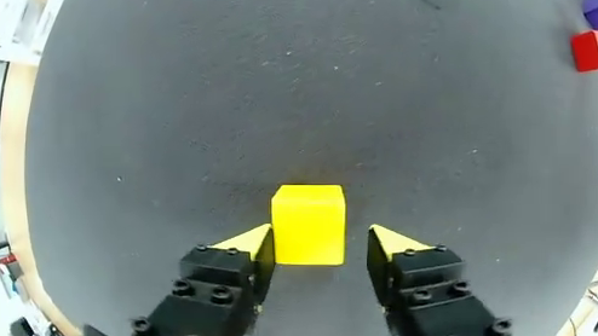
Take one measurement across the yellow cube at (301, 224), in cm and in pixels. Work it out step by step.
Real span ~ 2.9 cm
Opposite edges: (272, 224), (344, 224)
Span in pixels = 344 - 272 = 72 px
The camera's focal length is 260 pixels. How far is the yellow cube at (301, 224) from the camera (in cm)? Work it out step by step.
Depth = focal length * real span / span in pixels = 260 * 2.9 / 72 = 10.5 cm
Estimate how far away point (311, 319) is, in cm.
12.8
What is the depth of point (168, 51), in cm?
12.8
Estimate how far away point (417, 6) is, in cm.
12.4
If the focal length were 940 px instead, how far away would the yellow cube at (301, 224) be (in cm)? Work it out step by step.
Depth = focal length * real span / span in pixels = 940 * 2.9 / 72 = 37.9 cm
